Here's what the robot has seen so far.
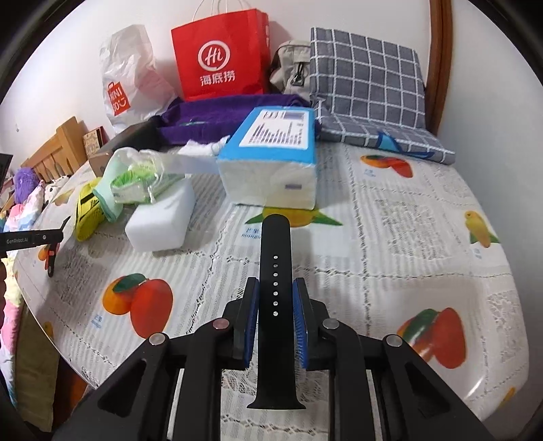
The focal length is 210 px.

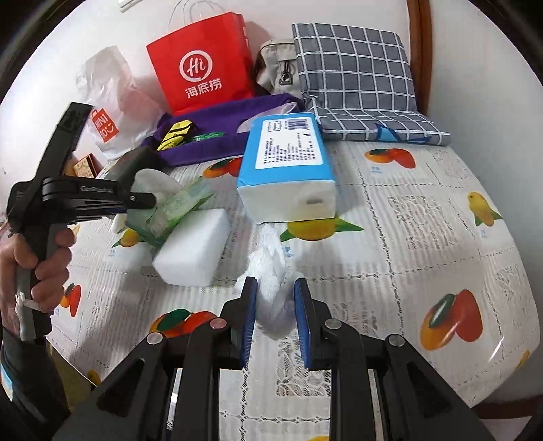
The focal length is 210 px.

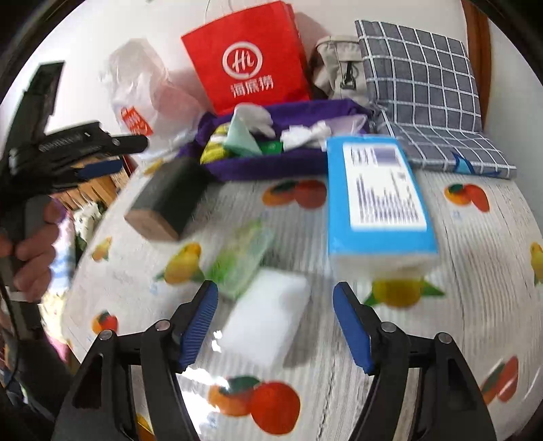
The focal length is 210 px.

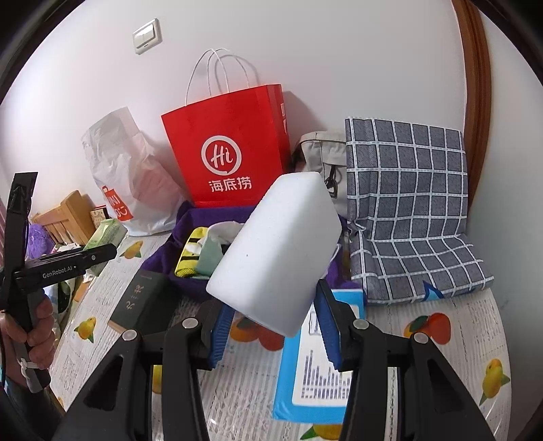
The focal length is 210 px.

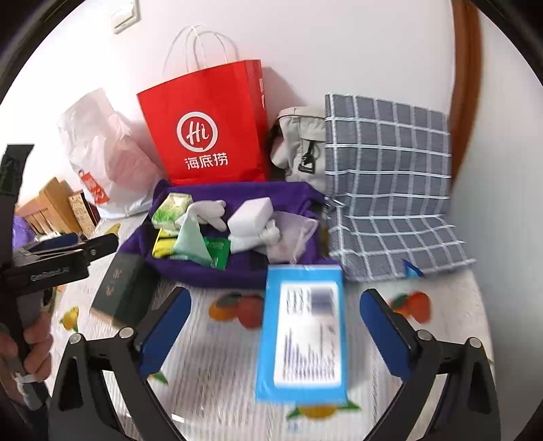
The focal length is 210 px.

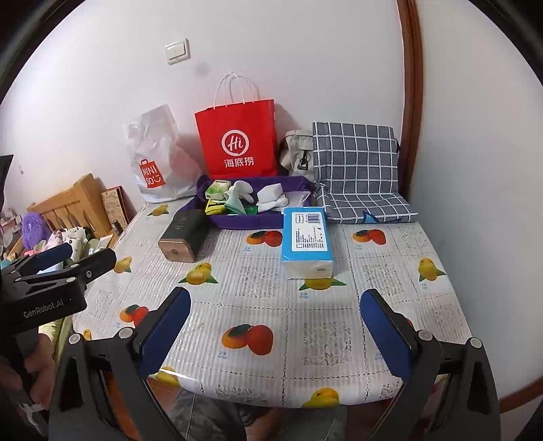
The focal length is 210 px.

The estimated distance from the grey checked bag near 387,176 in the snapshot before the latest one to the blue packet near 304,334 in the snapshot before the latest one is 282mm.
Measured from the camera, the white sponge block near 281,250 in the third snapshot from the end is 94mm away.
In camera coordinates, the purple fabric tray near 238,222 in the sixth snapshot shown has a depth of 504mm.
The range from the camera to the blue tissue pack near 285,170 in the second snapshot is 185mm.
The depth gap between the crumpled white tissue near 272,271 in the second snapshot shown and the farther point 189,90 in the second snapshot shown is 286mm.
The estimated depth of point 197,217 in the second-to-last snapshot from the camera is 325mm.
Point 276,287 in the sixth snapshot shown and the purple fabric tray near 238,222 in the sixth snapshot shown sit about 199mm from each other.
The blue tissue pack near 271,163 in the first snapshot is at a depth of 170mm.
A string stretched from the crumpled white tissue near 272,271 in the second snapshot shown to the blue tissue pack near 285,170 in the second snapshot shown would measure 104mm.
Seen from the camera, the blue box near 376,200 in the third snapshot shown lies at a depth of 157mm.
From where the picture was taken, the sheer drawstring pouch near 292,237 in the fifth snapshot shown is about 324mm away.
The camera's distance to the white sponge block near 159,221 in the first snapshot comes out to 155mm.
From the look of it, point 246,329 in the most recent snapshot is 317mm from the camera.
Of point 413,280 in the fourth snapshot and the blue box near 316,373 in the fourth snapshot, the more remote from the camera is point 413,280 in the fourth snapshot.
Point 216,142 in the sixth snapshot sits 592mm from the camera.
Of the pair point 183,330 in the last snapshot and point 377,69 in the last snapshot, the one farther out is point 377,69 in the last snapshot.
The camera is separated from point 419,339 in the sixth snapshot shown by 62mm.
